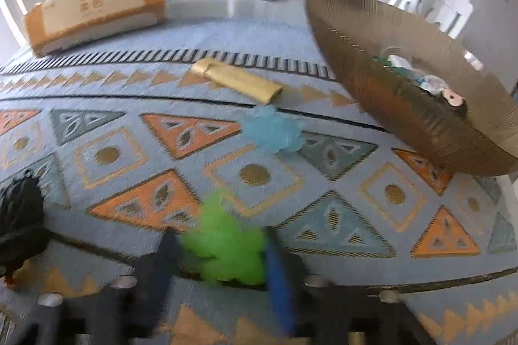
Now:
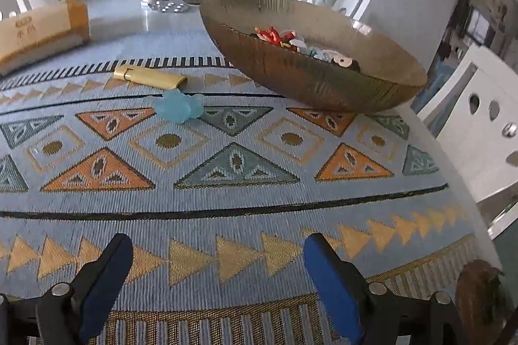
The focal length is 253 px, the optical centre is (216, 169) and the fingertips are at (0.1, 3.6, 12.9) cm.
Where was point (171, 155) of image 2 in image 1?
[256, 197]
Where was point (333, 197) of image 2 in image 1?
[423, 279]
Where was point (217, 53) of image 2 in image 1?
[317, 59]
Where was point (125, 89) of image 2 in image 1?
[205, 90]
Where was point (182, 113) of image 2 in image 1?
[275, 138]
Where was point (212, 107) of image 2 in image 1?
[311, 135]
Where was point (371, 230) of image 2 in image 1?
[445, 321]
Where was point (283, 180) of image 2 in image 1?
[379, 252]
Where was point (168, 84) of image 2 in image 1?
[259, 93]
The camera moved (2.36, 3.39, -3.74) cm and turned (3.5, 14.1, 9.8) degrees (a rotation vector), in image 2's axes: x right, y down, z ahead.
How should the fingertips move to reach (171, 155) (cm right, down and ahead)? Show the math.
Same point in image 1: (256, 197)
Lens distortion: small
With the camera's turn undone = (256, 197) rotated by (-3.5, -14.1, -9.8) degrees = (199, 210)
Parallax in y = 210 - 155 = 55 px
Pixels from centre = 210 - 169 = 41 px
Depth = (focal length * move down - pixels from centre * move ahead) / parallax = (253 * 3.39 - 41 * (-3.74)) / 55 = (857.67 - (-153.34)) / 55 = 1011.01 / 55 = 18.4 cm
Right of the camera = (x - centre x) * depth / focal length = (171 - 216) * 18.4 / 253 = -3.3 cm
Down from the camera = (y - centre y) * depth / focal length = (155 - 169) * 18.4 / 253 = -1.0 cm
From the fingertips = (right, down, depth) - fingertips = (-3.3, -1.0, 18.4) - (0.1, 3.6, 12.9) = (-3.4, -4.6, 5.5) cm
If I closed now, would that point be between the fingertips? no
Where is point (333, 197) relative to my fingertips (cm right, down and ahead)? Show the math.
Same point in image 1: (423, 279)
Lens distortion: too large to triangulate
Depth: about 16.6 cm
Right of the camera: about 8.4 cm
Down from the camera: about 2.0 cm
From the fingertips = (right, down, depth) - fingertips = (8.4, 2.0, 16.6) - (0.1, 3.6, 12.9) = (8.3, -1.6, 3.7) cm
If I closed now, would that point be between the fingertips? no
